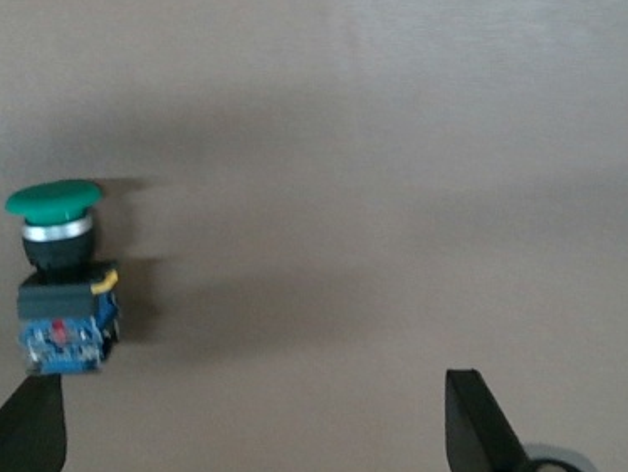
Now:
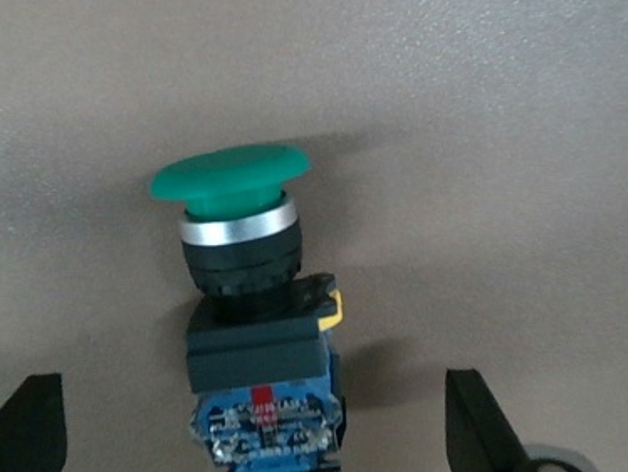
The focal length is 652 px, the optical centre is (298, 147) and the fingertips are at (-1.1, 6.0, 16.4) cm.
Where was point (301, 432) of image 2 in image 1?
[79, 348]
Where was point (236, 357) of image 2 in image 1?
[45, 303]
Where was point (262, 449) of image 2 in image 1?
[56, 356]
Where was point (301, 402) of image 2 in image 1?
[79, 331]
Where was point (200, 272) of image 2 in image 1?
[30, 254]
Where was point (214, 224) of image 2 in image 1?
[40, 228]
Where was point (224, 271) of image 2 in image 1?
[41, 255]
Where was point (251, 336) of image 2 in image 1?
[55, 292]
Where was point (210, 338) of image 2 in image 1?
[32, 291]
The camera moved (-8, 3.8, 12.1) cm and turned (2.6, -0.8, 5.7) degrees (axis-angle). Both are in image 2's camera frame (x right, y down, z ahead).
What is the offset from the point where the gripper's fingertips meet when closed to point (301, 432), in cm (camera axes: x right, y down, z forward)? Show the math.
Same point in image 1: (79, 348)
Lens distortion: small
Corrected for the turn = (79, 348) rotated by (-2.6, 0.8, -5.7) degrees = (108, 401)
Shift in x = 108 − 301 = -193 px
Pixels from centre = 108 − 298 = -190 px
Depth = (focal length × move right − pixels from centre × move ahead) / shift = (652 × (-8) − (-190) × 12.1) / (-193) = (-5216 − (-2299)) / (-193) = -2917 / (-193) = 15.1 cm
Right of the camera = (x − centre x) × depth / focal length = (301 − 298) × 15.1 / 652 = 0.1 cm
Down from the camera = (y − centre y) × depth / focal length = (432 − 147) × 15.1 / 652 = 6.6 cm
Offset = (right, down, depth) − fingertips = (0.1, 6.6, 15.1) − (-1.1, 6.0, 16.4) = (1.2, 0.6, -1.3) cm
Would closing now pinch that exact spot? yes
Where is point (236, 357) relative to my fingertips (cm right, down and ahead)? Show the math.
Same point in image 1: (45, 303)
Lens distortion: small
Corrected for the turn = (45, 303) rotated by (-2.6, 0.8, -5.7) degrees = (71, 358)
Shift in x = 71 − 236 = -165 px
Pixels from centre = 71 − 298 = -227 px
Depth = (focal length × move right − pixels from centre × move ahead) / shift = (652 × (-8) − (-227) × 12.1) / (-165) = (-5216 − (-2746.7)) / (-165) = -2469.3 / (-165) = 15.0 cm
Right of the camera = (x − centre x) × depth / focal length = (236 − 298) × 15.0 / 652 = -1.4 cm
Down from the camera = (y − centre y) × depth / focal length = (357 − 147) × 15.0 / 652 = 4.8 cm
Offset = (right, down, depth) − fingertips = (-1.4, 4.8, 15.0) − (-1.1, 6.0, 16.4) = (-0.3, -1.2, -1.4) cm
Would closing now pinch that exact spot? maybe
